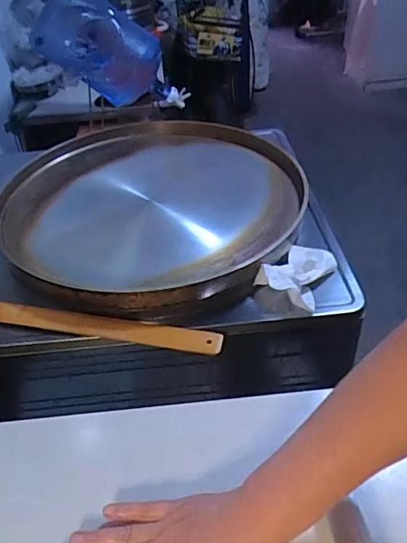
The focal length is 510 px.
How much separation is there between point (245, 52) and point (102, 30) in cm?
106.6

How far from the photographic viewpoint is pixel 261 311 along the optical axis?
2.552 feet

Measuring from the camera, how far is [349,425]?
0.375 metres

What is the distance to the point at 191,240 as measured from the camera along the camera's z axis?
89.1 cm

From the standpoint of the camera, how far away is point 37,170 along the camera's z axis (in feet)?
3.255

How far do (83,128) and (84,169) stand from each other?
88.6 centimetres

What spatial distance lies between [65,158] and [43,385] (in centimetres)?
47.6

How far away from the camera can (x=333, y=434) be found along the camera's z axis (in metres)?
0.379

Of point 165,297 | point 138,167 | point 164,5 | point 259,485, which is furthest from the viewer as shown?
point 164,5

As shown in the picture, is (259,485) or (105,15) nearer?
(259,485)

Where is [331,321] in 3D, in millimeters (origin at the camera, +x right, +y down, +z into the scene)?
(192, 75, 774)

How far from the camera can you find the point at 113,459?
0.507 metres

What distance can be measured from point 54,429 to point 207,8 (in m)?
2.086

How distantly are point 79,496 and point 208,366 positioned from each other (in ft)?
1.179

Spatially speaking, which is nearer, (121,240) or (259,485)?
(259,485)

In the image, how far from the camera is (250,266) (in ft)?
2.550

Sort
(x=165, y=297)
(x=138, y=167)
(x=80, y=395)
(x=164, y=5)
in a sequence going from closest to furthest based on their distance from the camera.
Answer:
(x=165, y=297)
(x=80, y=395)
(x=138, y=167)
(x=164, y=5)

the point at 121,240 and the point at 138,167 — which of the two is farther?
the point at 138,167

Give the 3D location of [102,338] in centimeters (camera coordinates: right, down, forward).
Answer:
(-14.9, 9.8, 74.9)

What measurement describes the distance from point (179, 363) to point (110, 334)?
0.122 meters

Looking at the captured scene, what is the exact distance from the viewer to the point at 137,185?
98.4 centimetres

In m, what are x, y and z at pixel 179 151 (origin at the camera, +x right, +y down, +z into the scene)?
(-0.052, -0.256, 1.086)

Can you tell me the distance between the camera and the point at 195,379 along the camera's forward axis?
832 millimetres
